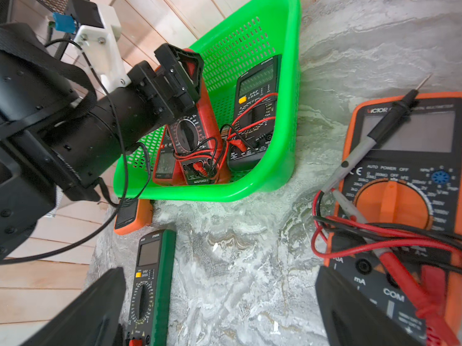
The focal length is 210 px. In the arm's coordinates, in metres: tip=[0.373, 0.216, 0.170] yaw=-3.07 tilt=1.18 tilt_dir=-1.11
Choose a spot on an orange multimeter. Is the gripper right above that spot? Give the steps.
Orange multimeter: pixel (402, 178)
Where the gripper would land: (338, 292)
Offset right in the image ≈ 0.078 m
Offset up in the image ≈ 0.068 m
Image right, in the arm's axes = (cos(yaw), sin(yaw)) = (cos(-3.07), sin(-3.07)) = (-0.997, -0.072)
Image up, in the arm's axes = (-sin(yaw), cos(yaw)) = (0.072, -0.997)
Move = offset right × image right + offset up × image up = 0.078 × (-0.997, -0.072) + 0.068 × (0.072, -0.997) = (-0.073, -0.073) m
Goal = tip + move = (0.373, 0.216) + (-0.073, -0.073) = (0.300, 0.143) m
Length of the move = √((-0.073)² + (-0.073)²) = 0.103 m
Lined up (within 0.02 m)? 0.103 ≥ 0.02, so no
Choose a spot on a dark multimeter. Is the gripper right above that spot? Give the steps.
Dark multimeter: pixel (255, 85)
Where the gripper would land: (338, 292)
Offset right in the image ≈ -0.033 m
Offset up in the image ≈ 0.252 m
Image right, in the arm's axes = (cos(yaw), sin(yaw)) = (cos(-3.07), sin(-3.07)) = (-0.997, -0.072)
Image up, in the arm's axes = (-sin(yaw), cos(yaw)) = (0.072, -0.997)
Move = offset right × image right + offset up × image up = -0.033 × (-0.997, -0.072) + 0.252 × (0.072, -0.997) = (0.051, -0.249) m
Goal = tip + move = (0.373, 0.216) + (0.051, -0.249) = (0.424, -0.033) m
Length of the move = √(0.051² + (-0.249)²) = 0.254 m
Lined up (within 0.02 m)? 0.254 ≥ 0.02, so no
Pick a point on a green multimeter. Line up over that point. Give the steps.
Green multimeter: pixel (149, 284)
Where the gripper would land: (338, 292)
Offset right in the image ≈ -0.282 m
Offset up in the image ≈ 0.015 m
Image right, in the arm's axes = (cos(yaw), sin(yaw)) = (cos(-3.07), sin(-3.07)) = (-0.997, -0.072)
Image up, in the arm's axes = (-sin(yaw), cos(yaw)) = (0.072, -0.997)
Move = offset right × image right + offset up × image up = -0.282 × (-0.997, -0.072) + 0.015 × (0.072, -0.997) = (0.282, 0.005) m
Goal = tip + move = (0.373, 0.216) + (0.282, 0.005) = (0.655, 0.221) m
Length of the move = √(0.282² + 0.005²) = 0.282 m
Lined up to begin with (within 0.02 m)? 0.282 ≥ 0.02, so no
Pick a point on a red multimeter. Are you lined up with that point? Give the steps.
Red multimeter: pixel (191, 133)
Where the gripper would land: (338, 292)
Offset right in the image ≈ -0.122 m
Offset up in the image ≈ 0.187 m
Image right, in the arm's axes = (cos(yaw), sin(yaw)) = (cos(-3.07), sin(-3.07)) = (-0.997, -0.072)
Image up, in the arm's axes = (-sin(yaw), cos(yaw)) = (0.072, -0.997)
Move = offset right × image right + offset up × image up = -0.122 × (-0.997, -0.072) + 0.187 × (0.072, -0.997) = (0.135, -0.178) m
Goal = tip + move = (0.373, 0.216) + (0.135, -0.178) = (0.508, 0.038) m
Length of the move = √(0.135² + (-0.178)²) = 0.223 m
Lined up (within 0.02 m)? 0.223 ≥ 0.02, so no
